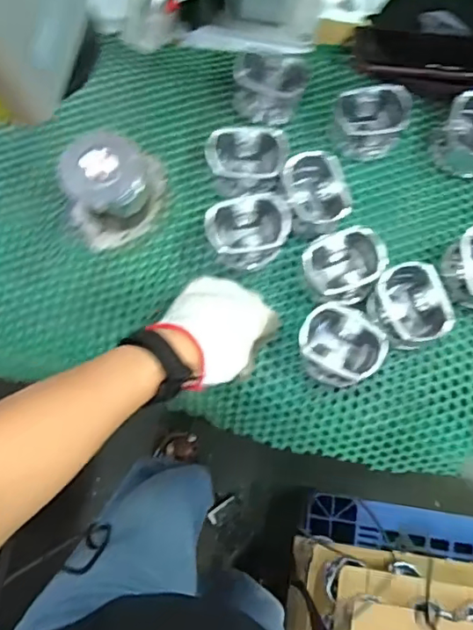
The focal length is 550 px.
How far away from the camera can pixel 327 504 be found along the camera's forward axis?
106.7 centimetres

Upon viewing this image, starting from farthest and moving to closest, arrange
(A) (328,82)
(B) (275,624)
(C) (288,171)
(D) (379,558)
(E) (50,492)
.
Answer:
(D) (379,558) > (B) (275,624) > (A) (328,82) > (C) (288,171) > (E) (50,492)

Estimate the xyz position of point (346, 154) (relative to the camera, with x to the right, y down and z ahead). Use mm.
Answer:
(121, -176, 594)

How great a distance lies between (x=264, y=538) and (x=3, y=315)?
86.3cm

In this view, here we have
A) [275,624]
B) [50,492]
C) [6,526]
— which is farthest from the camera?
[275,624]

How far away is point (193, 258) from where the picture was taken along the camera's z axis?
0.559m

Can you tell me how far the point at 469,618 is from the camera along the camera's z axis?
0.859 m

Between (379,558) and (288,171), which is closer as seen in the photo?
(288,171)

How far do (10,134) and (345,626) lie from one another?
32.57 inches

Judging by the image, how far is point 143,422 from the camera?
122.9 cm

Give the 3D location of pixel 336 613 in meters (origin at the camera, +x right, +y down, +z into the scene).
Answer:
(0.157, 0.467, 0.881)

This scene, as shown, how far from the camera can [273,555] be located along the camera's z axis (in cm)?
119.5

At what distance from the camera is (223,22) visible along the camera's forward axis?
62.7 cm

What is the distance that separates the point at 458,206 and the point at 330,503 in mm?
689

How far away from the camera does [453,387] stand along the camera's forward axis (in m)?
0.537

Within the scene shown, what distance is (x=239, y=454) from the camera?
124.7 cm

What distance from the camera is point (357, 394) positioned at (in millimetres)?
540

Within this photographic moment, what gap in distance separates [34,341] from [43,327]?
0.71 inches

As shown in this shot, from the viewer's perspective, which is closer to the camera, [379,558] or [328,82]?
[328,82]

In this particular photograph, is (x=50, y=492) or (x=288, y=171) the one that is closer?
(x=50, y=492)

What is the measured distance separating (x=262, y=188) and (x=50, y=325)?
252 millimetres

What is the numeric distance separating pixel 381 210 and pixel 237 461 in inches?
32.09

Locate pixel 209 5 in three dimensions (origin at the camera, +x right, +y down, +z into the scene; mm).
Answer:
(-30, -352, 612)
